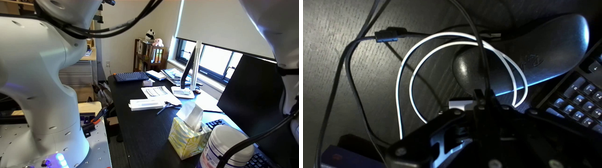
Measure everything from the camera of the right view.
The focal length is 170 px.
**Question:** how far between the keyboard near 580,102 and the small black connector near 386,36
**Answer:** 27.9 centimeters.

**Question:** how far between the spot at pixel 410,22 and the spot at pixel 586,161
**Answer:** 21.8 centimeters.

**Question:** how far between the spot at pixel 381,34 and the spot at pixel 460,15
**Answer:** 10.1 centimeters.

